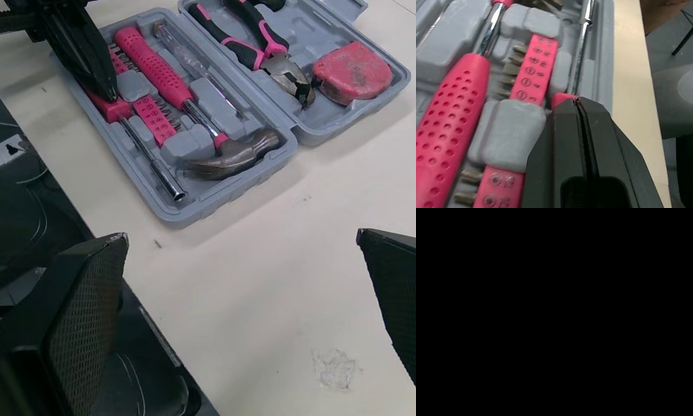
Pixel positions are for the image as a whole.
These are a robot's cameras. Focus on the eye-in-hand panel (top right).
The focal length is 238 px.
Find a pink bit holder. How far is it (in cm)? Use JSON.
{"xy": [531, 71], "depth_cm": 12.1}
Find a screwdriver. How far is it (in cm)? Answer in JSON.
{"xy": [583, 35], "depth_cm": 14.8}
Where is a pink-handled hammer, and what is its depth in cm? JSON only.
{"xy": [437, 133], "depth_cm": 9.3}
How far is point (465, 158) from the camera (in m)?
0.098
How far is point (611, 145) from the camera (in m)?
0.064
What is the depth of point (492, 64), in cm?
12.8
